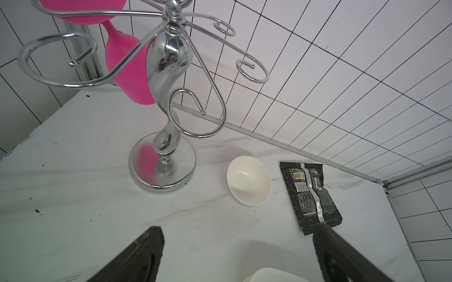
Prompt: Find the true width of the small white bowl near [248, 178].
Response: The physical width of the small white bowl near [248, 178] comes out to 0.109 meters.

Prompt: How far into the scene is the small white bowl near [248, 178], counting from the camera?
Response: Relative to the camera, the small white bowl near [248, 178] sits at a depth of 0.437 meters.

